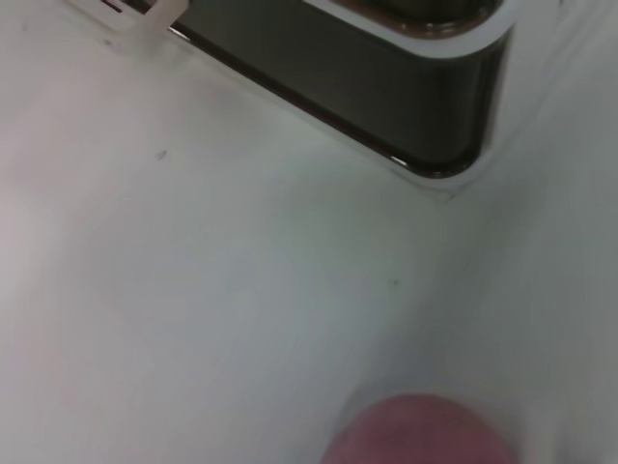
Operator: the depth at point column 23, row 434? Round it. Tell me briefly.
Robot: Depth: 25 centimetres.
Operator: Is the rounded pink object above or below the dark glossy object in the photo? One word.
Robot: Below
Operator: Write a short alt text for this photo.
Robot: A blurry close-up of a pale surface with a rounded pink object and a dark, glossy object with light edges.
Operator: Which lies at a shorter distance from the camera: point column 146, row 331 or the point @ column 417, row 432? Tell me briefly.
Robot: The point @ column 417, row 432 is closest.
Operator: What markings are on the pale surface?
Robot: A few small dark specks
